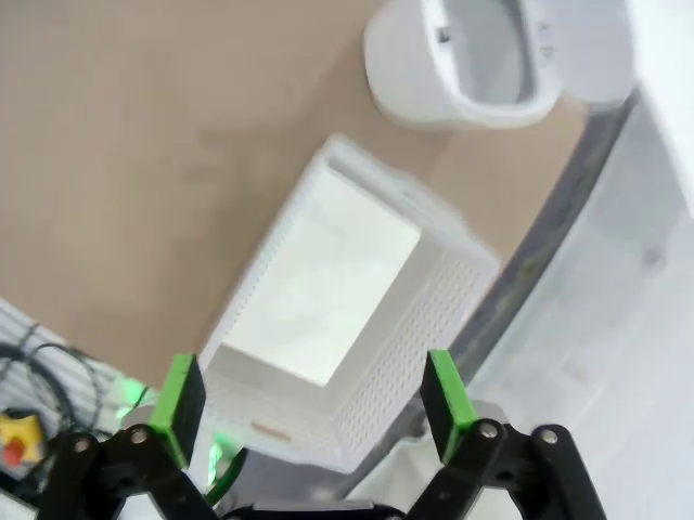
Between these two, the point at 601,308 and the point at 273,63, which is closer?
the point at 273,63

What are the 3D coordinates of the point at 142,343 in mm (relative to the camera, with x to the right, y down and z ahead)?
(-217, 80, 374)

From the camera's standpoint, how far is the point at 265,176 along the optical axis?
36.4 cm

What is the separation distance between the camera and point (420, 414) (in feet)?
5.37

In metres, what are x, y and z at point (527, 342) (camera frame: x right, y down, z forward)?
(0.756, 0.313, 1.518)

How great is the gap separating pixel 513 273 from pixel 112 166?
160.3 centimetres

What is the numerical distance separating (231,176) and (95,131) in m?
0.14

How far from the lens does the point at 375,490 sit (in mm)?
1583

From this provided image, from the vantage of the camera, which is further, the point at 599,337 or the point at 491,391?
the point at 491,391

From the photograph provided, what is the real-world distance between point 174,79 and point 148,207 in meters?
0.12

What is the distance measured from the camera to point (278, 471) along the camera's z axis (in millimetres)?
1561

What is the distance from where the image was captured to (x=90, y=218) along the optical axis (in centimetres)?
32.3

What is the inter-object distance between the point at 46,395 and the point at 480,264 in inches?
25.91

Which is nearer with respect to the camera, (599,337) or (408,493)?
(599,337)

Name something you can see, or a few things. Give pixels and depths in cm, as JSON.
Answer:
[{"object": "bin", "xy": [395, 82], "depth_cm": 31.4}, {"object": "basket", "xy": [435, 314], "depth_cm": 42.4}]

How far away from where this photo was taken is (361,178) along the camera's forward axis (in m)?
0.38

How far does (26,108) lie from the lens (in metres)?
0.27

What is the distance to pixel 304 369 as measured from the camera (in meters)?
0.44
